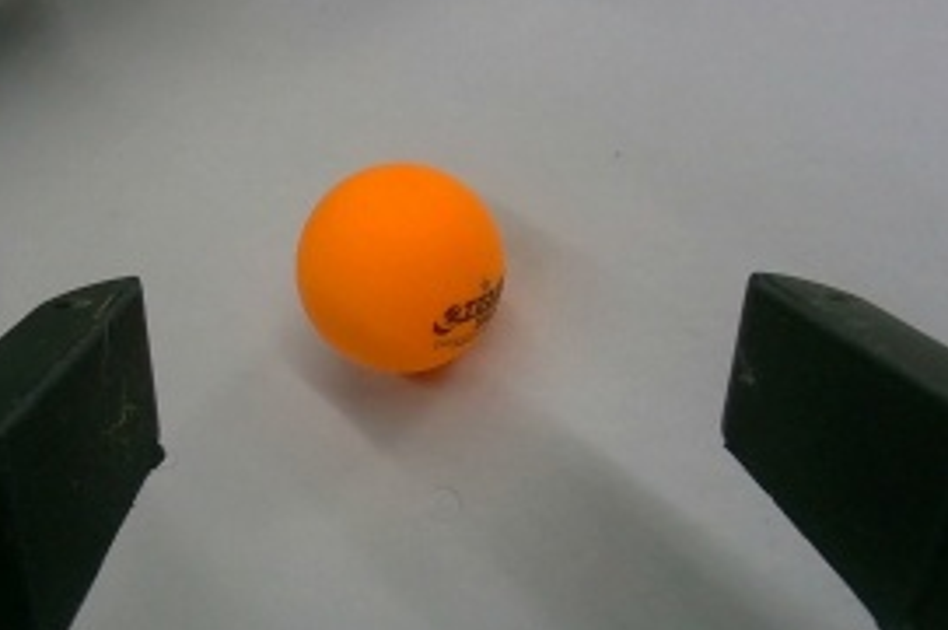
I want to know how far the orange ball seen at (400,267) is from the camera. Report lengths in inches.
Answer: Approximately 5.0 inches.
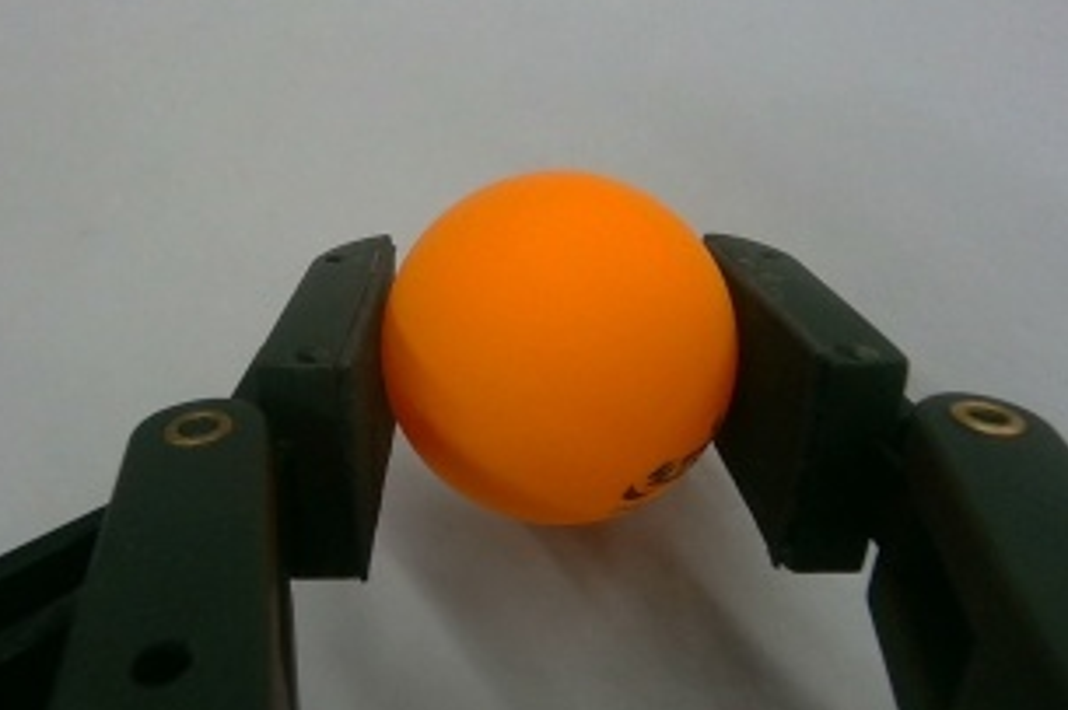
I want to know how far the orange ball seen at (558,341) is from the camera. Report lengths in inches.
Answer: Approximately 3.1 inches.
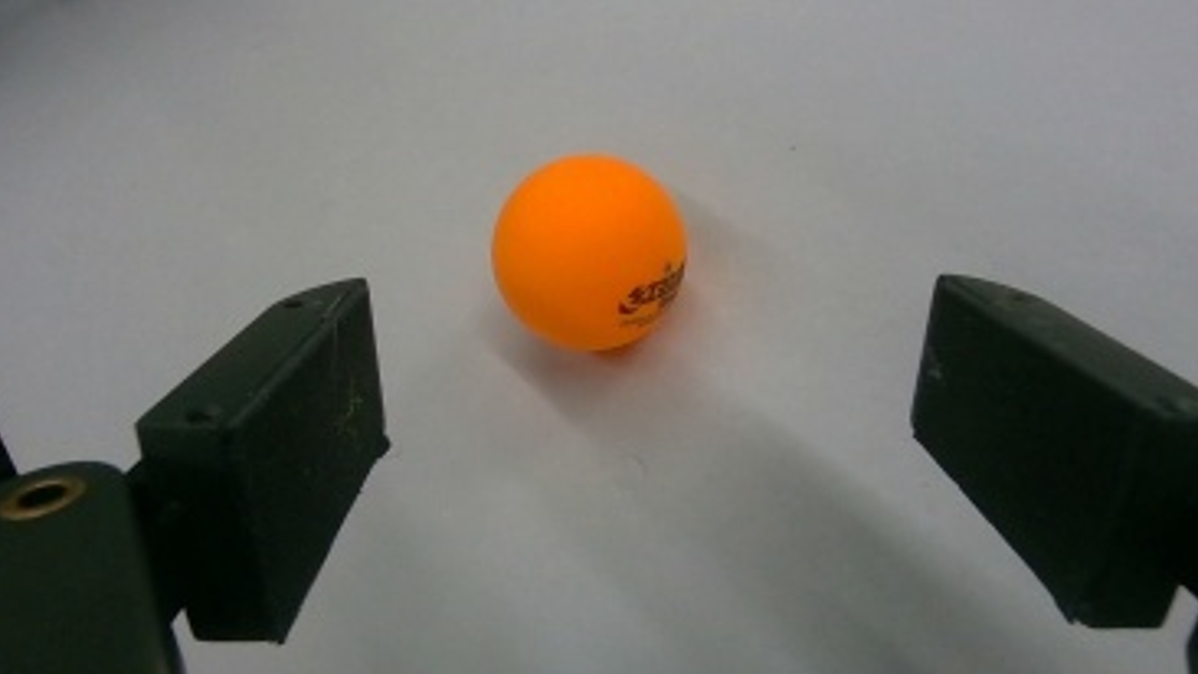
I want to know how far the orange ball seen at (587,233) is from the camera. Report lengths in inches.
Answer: Approximately 5.1 inches.
